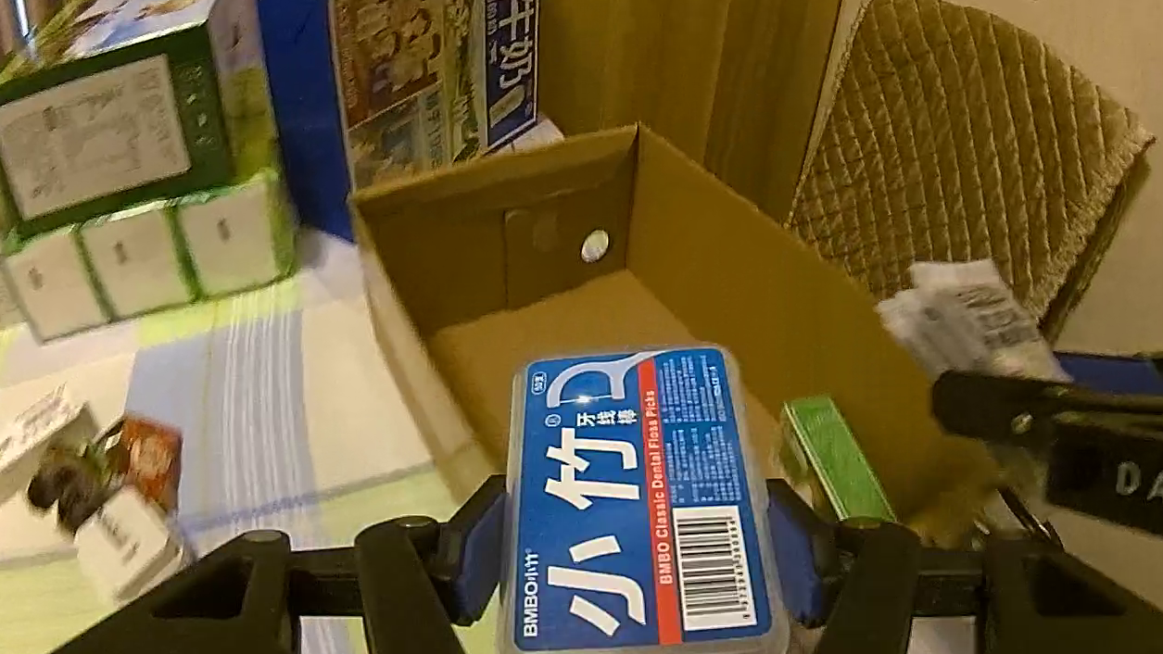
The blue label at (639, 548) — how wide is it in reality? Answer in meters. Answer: About 0.046 m.
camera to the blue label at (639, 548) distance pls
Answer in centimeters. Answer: About 12.6 cm.
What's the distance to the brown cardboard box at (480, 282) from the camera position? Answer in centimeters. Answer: About 48.1 cm.
